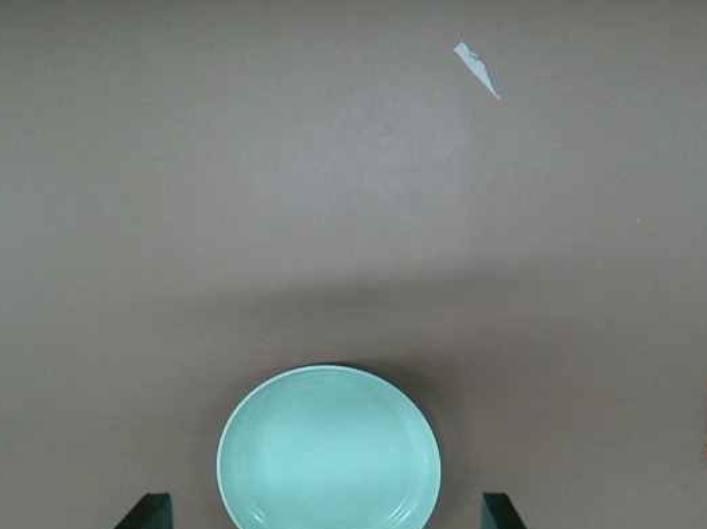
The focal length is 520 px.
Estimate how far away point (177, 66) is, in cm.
41.7
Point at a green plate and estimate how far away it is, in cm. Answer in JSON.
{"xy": [327, 462], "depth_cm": 47.4}
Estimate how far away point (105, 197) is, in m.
0.438
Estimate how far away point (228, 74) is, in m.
0.418
